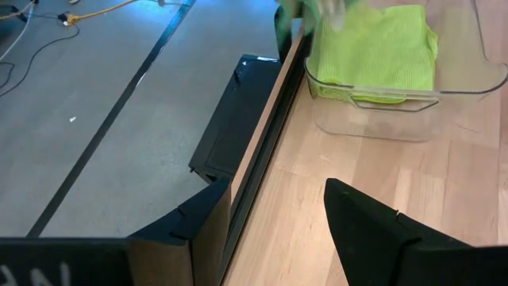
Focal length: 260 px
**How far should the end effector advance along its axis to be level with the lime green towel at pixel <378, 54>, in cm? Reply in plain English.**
Ignoring sideways offset, the lime green towel at pixel <378, 54> is ahead of the fingertips along the approach axis by 27.2 cm.

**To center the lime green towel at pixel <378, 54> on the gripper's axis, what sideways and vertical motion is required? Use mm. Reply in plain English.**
The sideways and vertical offset from the gripper's axis to the lime green towel at pixel <378, 54> is 154 mm to the right and 54 mm up.

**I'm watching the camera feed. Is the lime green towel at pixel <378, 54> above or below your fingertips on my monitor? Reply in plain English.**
In the picture, the lime green towel at pixel <378, 54> is above the fingertips.

